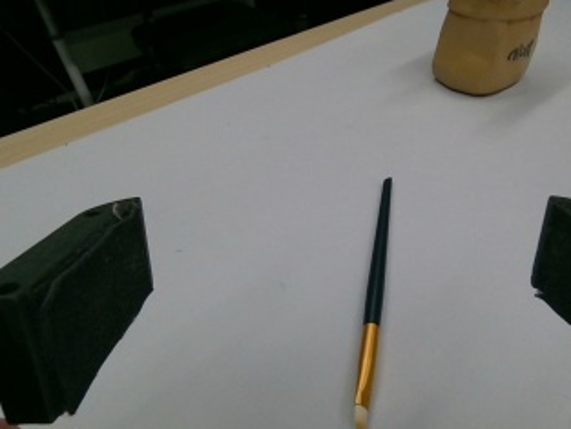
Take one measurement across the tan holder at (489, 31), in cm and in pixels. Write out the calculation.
Physical span ~ 7.5 cm
Opposite edges: (444, 24), (534, 50)
Span in pixels = sqrt((534 - 444)**2 + (50 - 24)**2) = 94 px
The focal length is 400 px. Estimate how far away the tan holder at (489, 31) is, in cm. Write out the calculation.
Depth = focal length * physical span / span in pixels = 400 * 7.5 / 94 = 31.9 cm
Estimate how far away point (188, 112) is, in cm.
34.0
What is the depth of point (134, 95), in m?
0.416
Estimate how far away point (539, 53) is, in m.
0.385
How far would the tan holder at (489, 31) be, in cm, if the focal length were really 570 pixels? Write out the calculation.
Depth = focal length * physical span / span in pixels = 570 * 7.5 / 94 = 45.5 cm
